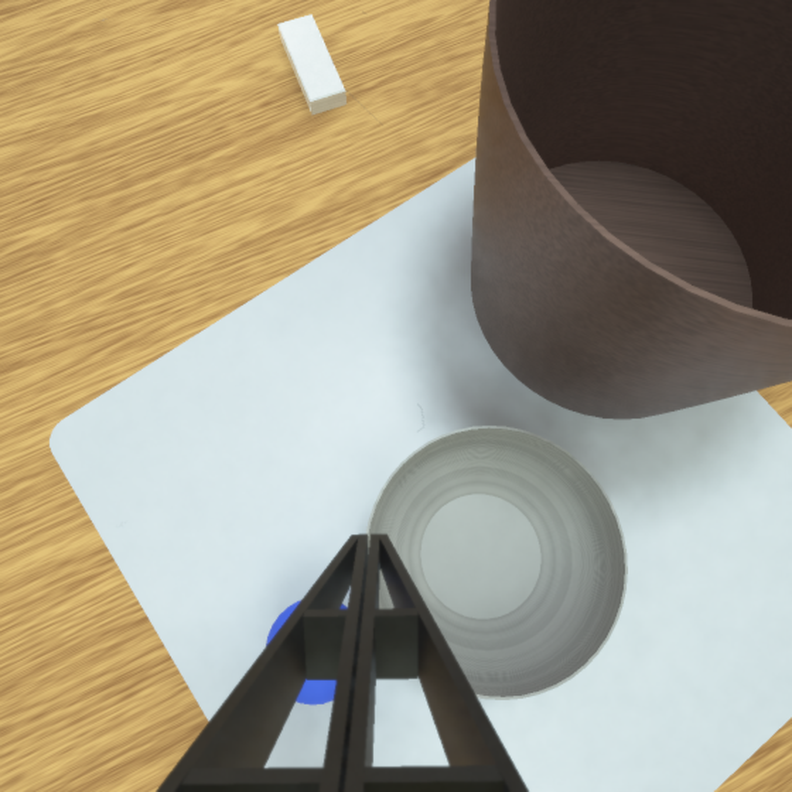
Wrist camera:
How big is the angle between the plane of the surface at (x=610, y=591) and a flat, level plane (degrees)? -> 81
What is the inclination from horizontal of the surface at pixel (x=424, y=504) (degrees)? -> 35
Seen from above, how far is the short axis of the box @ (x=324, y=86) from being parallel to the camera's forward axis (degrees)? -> 69
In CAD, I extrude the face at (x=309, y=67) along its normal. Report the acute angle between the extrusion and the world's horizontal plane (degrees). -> 90
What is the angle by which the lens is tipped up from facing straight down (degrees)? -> 16
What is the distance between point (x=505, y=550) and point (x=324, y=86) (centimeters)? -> 26.3
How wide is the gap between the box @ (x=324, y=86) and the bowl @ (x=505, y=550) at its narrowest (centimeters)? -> 20.5
